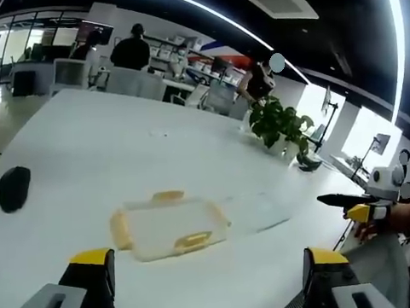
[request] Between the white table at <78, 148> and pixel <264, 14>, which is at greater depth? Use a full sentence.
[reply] Of the white table at <78, 148> and pixel <264, 14>, the more remote from the camera is pixel <264, 14>.
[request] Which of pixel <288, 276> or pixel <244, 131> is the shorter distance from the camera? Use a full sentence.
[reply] Looking at pixel <288, 276> and pixel <244, 131>, the camera sits closer to pixel <288, 276>.
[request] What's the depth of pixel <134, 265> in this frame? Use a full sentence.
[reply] From the lens, pixel <134, 265> is about 18.5 cm away.
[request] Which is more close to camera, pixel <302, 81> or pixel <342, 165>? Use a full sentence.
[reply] Of pixel <302, 81> and pixel <342, 165>, the shallower in depth is pixel <342, 165>.
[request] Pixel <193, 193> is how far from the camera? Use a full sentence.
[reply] The scene depth at pixel <193, 193> is 37.6 cm.
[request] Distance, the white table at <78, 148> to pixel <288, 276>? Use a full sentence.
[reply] The vector from the white table at <78, 148> to pixel <288, 276> has a length of 51.8 cm.
